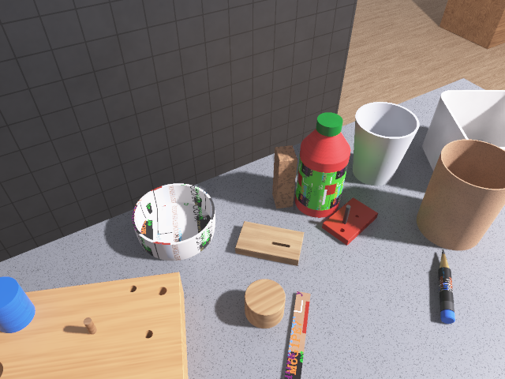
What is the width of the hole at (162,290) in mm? Roughly 10 millimeters
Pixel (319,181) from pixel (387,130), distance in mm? Roughly 166 millimeters
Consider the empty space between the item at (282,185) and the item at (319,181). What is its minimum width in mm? Roughly 5 millimeters
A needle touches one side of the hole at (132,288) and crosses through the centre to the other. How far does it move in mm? Roughly 8 millimeters
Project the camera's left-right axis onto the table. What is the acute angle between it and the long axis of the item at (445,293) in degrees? Roughly 75 deg
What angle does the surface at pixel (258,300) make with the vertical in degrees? Roughly 90 deg
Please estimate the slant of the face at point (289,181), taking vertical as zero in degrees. Roughly 0 deg
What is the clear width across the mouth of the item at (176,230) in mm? Roughly 97 millimeters
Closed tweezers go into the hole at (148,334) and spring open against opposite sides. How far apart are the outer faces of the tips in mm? Roughly 8 millimeters
